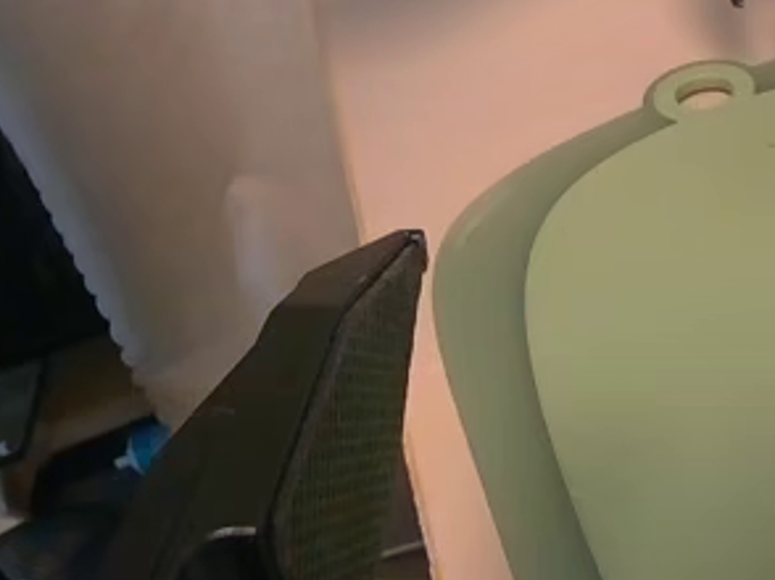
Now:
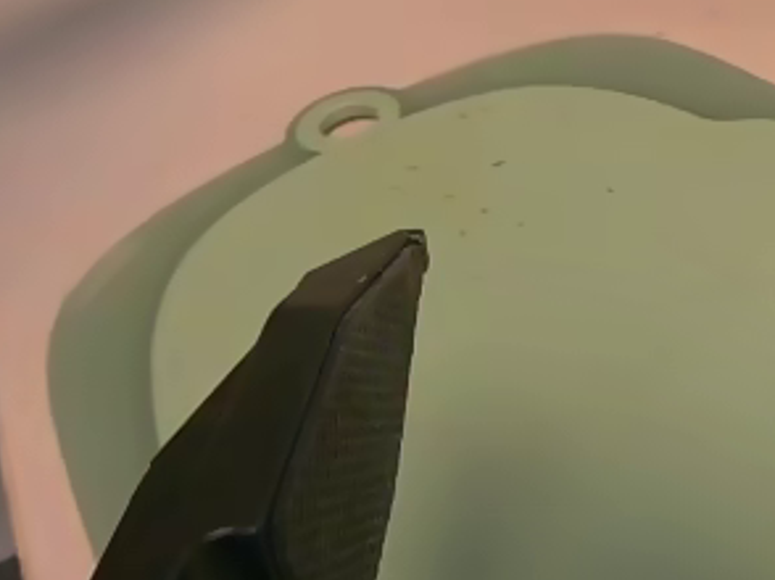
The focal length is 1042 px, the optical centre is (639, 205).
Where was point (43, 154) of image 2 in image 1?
[418, 97]
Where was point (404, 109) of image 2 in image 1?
[759, 86]
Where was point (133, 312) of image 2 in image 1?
[505, 255]
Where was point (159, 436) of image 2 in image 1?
[535, 375]
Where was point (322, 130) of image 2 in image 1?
[677, 99]
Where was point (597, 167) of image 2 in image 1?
out of view
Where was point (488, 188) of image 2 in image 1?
out of view
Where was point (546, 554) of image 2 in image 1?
out of view
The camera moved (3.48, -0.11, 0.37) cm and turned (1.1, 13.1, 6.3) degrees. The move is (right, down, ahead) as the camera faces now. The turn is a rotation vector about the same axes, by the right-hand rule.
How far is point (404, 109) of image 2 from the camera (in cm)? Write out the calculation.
Match in image 1: (759, 86)
Lens distortion: small
Corrected for the turn = (759, 86) rotated by (-1.1, -13.1, -6.3) degrees = (507, 107)
Disparity in x = 507 - 404 = 103 px
Pixels from centre = 507 - 639 = -132 px
Depth = (focal length · move right - pixels from centre · move ahead) / disparity = (1042 · 3.48 - (-132) · 0.37) / 103 = (3626.16 - (-48.84)) / 103 = 3675 / 103 = 35.7 cm
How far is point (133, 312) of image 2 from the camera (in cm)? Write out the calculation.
Match in image 1: (505, 255)
Lens distortion: small
Corrected for the turn = (505, 255) rotated by (-1.1, -13.1, -6.3) degrees = (259, 308)
Disparity in x = 259 - 133 = 126 px
Pixels from centre = 259 - 639 = -380 px
Depth = (focal length · move right - pixels from centre · move ahead) / disparity = (1042 · 3.48 - (-380) · 0.37) / 126 = (3626.16 - (-140.6)) / 126 = 3766.76 / 126 = 29.9 cm
